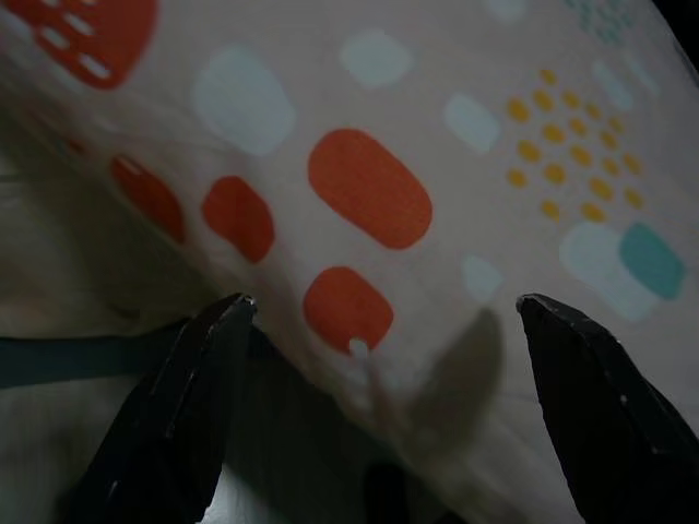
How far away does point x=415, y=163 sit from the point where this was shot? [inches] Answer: 5.4
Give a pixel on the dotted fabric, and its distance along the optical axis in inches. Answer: x=372, y=186, 5.3 in
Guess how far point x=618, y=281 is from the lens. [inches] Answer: 5.7
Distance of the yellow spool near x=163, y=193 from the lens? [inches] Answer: No yellow spool in this image.
